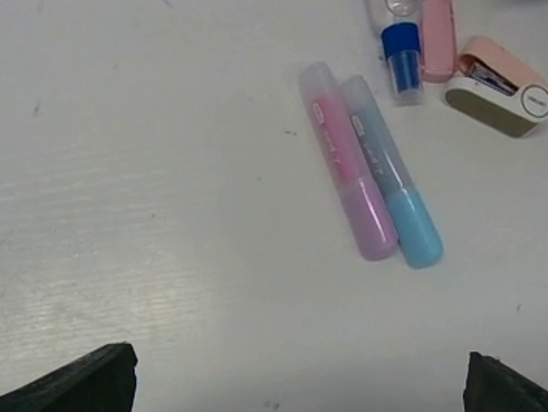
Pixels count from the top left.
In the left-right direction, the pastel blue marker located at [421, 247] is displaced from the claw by 2.5 in right.
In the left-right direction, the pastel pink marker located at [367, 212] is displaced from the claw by 1.2 in right.
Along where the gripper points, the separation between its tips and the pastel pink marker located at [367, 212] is 6.9 in.
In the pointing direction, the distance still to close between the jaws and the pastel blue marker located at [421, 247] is 6.5 in.
